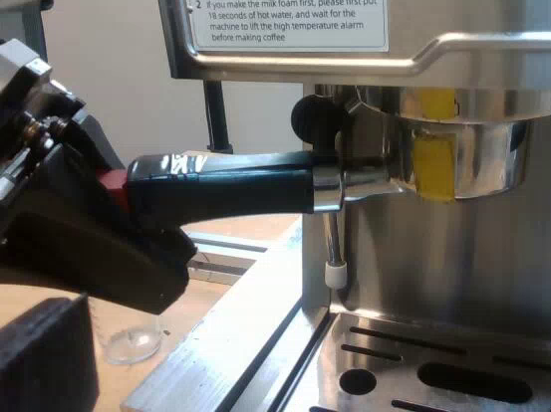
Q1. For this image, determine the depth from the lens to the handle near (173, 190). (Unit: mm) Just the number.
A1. 235

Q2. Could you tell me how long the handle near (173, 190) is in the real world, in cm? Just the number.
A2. 7.1

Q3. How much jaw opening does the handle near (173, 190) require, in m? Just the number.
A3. 0.025

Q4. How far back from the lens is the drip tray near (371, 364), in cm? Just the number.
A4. 32.5

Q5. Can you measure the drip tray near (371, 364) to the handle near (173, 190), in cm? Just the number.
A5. 15.4

